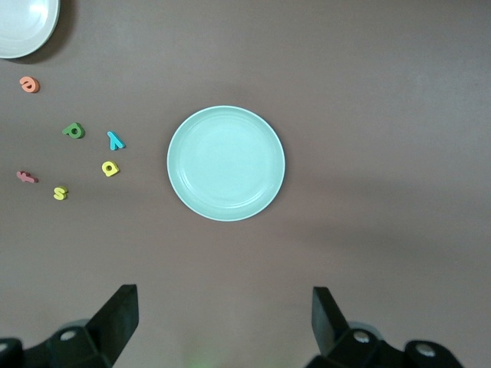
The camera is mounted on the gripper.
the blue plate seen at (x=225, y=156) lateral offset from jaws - left by 2.3 centimetres
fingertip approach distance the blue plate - 36.5 centimetres
